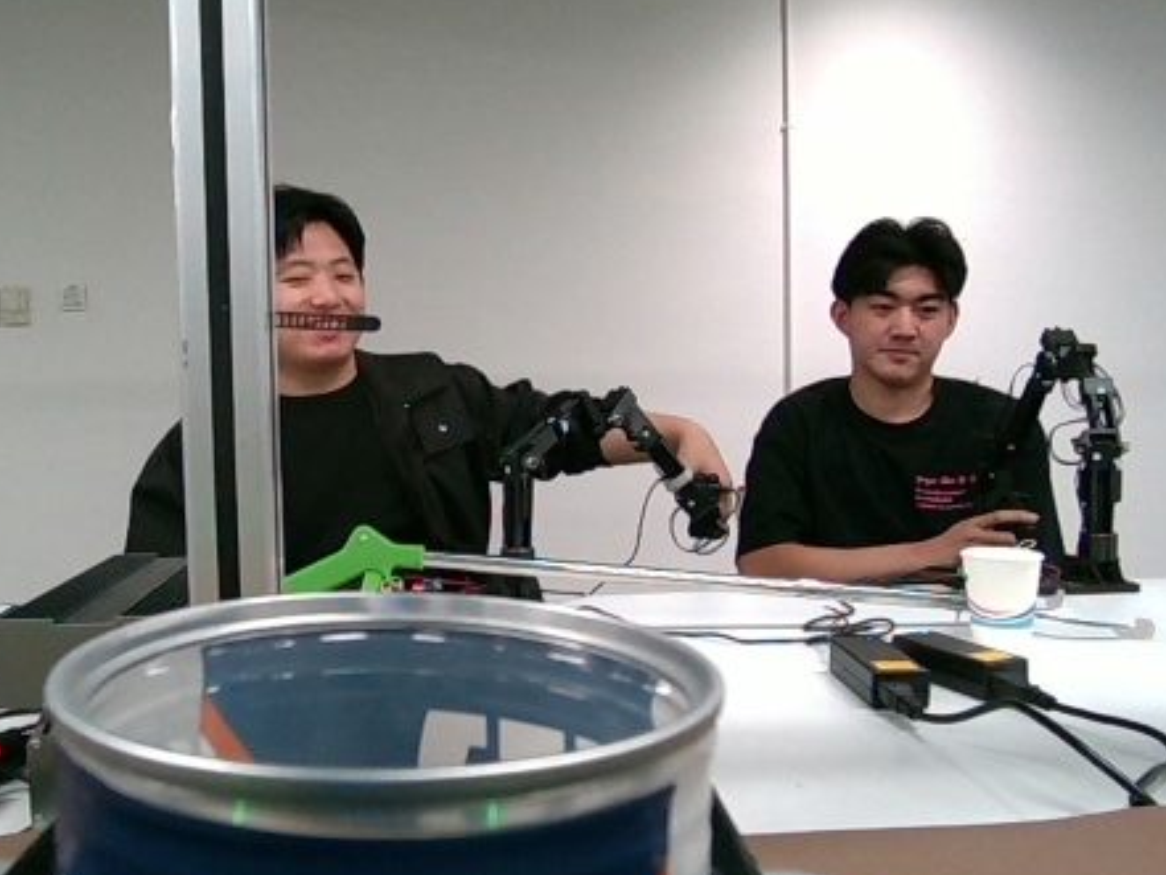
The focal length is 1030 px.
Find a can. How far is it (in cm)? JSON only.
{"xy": [387, 863], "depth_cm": 9.1}
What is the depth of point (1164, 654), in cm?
90.1
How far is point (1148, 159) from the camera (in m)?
3.400
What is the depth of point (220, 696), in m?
0.148
